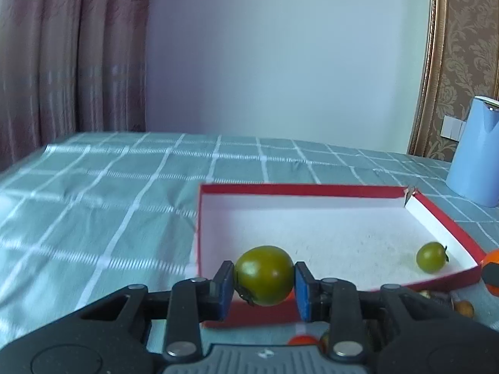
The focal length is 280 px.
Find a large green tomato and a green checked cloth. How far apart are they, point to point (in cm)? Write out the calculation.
Large green tomato: pixel (265, 275), depth ~ 13.7 cm
Green checked cloth: pixel (82, 201), depth ~ 32.3 cm
Gap across the image ~ 24.7 cm
Depth gap = 32.3 - 13.7 = 18.6 cm
Straight-line distance = sqrt(gap across the image**2 + depth gap**2) = sqrt(24.7**2 + 18.6**2) = 30.9 cm
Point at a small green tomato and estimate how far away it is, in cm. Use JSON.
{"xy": [431, 257], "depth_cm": 26.3}
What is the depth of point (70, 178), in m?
0.38
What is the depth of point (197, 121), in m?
1.24
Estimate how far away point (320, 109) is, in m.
1.13
